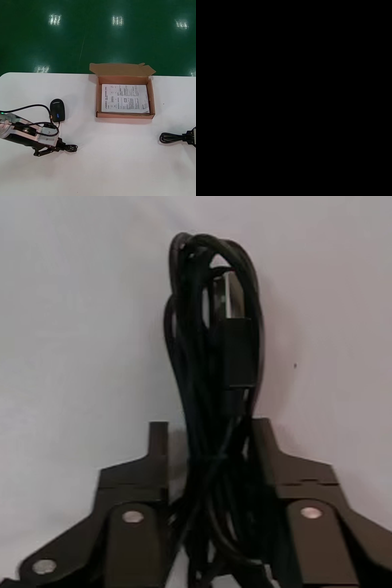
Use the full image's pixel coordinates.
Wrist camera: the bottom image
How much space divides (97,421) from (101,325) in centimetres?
3.3

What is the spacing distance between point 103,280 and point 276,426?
77 mm

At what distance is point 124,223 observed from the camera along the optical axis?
20.5cm

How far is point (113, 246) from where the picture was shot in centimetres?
20.5

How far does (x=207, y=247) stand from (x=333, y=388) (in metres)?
0.06

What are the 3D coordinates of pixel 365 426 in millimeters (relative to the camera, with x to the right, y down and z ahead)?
(54, 11, 190)

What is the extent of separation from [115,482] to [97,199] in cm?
11.5

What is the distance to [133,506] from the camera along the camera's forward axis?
0.398 feet

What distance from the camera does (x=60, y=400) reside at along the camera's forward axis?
20.1 cm

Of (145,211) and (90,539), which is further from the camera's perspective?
(145,211)

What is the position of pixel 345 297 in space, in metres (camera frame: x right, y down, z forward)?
(0.049, -0.031, 0.194)

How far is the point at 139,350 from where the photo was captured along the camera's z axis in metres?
0.20

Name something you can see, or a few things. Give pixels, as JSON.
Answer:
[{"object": "bundled cord", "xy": [215, 329]}]

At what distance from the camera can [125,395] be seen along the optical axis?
19.9 cm

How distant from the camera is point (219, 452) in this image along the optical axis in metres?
0.17

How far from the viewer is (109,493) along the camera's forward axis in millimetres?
131

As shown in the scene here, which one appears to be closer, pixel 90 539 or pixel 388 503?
pixel 90 539

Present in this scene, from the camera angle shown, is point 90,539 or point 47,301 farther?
point 47,301
